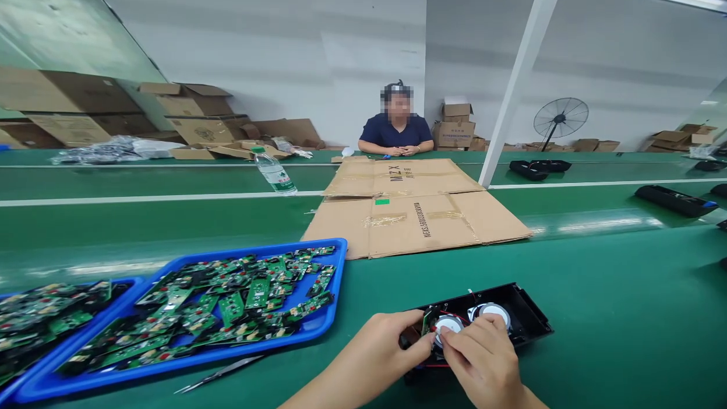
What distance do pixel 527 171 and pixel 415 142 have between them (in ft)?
2.77

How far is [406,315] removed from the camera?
20.1 cm

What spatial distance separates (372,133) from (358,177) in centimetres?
68.0

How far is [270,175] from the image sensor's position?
0.81 metres

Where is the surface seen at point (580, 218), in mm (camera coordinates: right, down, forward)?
(790, 73, 455)

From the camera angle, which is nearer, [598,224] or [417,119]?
[598,224]

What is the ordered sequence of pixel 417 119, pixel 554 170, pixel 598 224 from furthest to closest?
pixel 417 119
pixel 554 170
pixel 598 224

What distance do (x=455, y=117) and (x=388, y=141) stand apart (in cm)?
200.9

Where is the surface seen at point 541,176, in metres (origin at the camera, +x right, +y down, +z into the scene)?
(0.943, -0.214, 0.748)

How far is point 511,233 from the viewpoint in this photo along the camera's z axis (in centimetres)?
43.0

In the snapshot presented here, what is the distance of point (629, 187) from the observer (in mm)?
473

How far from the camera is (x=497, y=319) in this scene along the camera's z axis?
0.18 m

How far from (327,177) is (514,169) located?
3.600 ft

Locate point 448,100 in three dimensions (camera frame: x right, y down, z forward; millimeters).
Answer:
(1218, -2101, 2544)

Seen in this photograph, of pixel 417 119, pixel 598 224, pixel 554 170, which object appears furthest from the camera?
pixel 417 119

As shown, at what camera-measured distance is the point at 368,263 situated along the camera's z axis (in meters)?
0.47

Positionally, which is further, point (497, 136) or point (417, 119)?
point (417, 119)

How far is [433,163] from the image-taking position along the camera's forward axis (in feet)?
3.41

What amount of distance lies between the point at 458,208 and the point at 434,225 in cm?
13.9

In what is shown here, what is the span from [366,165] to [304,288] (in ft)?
2.72

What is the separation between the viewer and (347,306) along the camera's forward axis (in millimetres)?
387

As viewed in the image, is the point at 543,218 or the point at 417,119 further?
the point at 417,119

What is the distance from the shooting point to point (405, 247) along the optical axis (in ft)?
1.57
